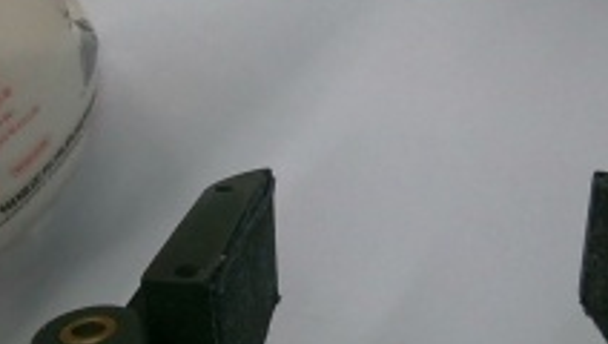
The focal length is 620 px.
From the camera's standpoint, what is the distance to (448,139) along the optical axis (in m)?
0.225

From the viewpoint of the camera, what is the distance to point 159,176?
21.0 cm

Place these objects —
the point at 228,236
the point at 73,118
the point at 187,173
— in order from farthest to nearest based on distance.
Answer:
1. the point at 187,173
2. the point at 73,118
3. the point at 228,236

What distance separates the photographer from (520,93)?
0.238m

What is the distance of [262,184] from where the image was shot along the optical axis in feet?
0.345

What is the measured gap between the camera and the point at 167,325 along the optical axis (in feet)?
0.243

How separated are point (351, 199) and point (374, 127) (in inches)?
1.21

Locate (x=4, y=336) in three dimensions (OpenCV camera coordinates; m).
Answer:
(-0.084, 0.047, 0.182)

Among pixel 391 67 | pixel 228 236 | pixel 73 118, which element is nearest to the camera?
pixel 228 236

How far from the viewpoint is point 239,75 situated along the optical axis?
23.3cm

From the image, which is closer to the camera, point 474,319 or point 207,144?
point 474,319

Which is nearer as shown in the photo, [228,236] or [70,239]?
[228,236]

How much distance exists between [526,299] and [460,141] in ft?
0.204

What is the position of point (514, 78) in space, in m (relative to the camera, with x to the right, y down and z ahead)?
(0.084, -0.037, 0.241)

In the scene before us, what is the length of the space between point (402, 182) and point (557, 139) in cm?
6.5

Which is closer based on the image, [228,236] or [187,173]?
[228,236]

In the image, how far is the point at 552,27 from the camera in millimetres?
256

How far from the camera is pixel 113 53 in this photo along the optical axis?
0.235 metres

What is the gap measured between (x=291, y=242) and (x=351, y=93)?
6.4 cm

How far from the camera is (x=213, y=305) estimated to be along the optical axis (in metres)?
0.073

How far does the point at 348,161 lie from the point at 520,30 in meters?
0.099

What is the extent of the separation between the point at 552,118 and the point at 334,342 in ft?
0.400

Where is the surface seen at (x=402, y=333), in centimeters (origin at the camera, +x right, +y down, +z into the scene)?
(3.1, 5.0, 18.8)
